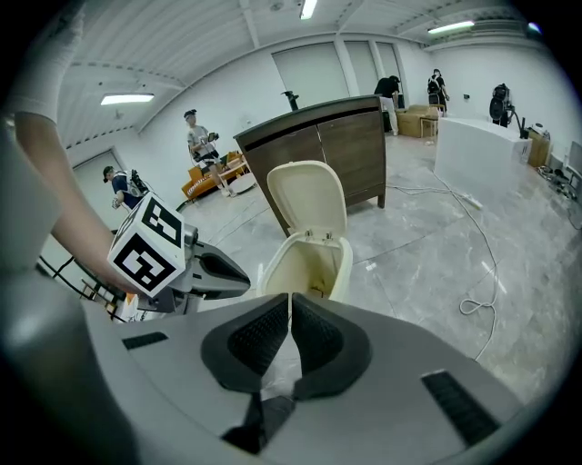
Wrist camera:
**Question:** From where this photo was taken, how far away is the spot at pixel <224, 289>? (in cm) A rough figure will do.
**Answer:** Somewhere near 17 centimeters.

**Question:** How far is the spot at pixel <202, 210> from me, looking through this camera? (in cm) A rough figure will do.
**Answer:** Its depth is about 240 centimeters.

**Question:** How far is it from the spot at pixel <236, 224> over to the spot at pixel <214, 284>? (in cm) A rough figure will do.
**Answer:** It's about 143 centimeters.

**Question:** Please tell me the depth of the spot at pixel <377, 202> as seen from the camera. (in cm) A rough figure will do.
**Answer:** I'd say 95 centimeters.

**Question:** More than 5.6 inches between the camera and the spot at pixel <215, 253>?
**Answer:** Yes

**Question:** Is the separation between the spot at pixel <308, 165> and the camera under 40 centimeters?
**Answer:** Yes

